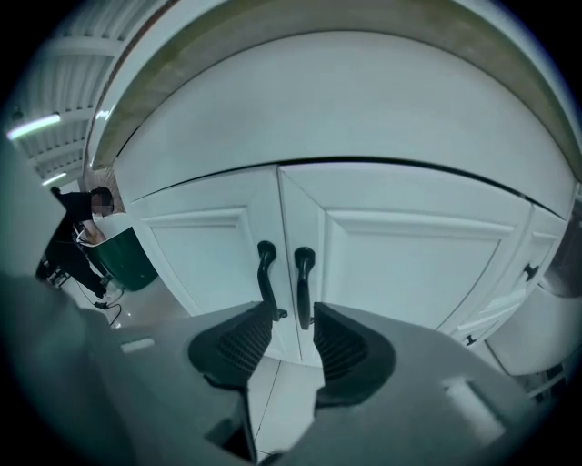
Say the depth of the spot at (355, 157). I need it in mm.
approximately 76 millimeters

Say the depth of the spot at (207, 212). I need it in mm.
approximately 127 millimeters

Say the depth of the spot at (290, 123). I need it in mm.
approximately 73 millimeters

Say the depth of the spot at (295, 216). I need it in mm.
approximately 106 millimeters

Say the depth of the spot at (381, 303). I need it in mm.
approximately 130 millimeters

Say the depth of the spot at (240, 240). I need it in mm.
approximately 135 millimeters

